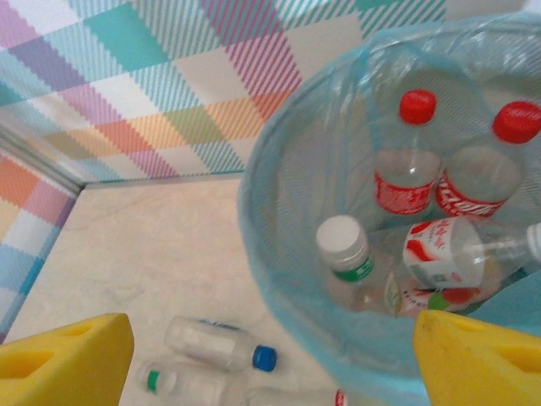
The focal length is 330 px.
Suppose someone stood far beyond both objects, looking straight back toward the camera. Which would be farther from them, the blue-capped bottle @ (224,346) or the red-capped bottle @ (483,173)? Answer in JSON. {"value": "the red-capped bottle"}
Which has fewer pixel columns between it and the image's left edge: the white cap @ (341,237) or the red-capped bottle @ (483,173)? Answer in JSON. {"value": "the white cap"}
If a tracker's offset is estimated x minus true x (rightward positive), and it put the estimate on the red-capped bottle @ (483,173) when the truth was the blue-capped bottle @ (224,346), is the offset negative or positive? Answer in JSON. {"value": "positive"}
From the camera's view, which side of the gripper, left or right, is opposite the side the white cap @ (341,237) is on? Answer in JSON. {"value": "left"}
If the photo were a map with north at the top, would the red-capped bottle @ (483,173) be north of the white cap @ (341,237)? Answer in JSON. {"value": "yes"}
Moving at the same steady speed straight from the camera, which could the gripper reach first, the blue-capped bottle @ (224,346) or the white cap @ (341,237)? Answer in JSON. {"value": "the white cap"}
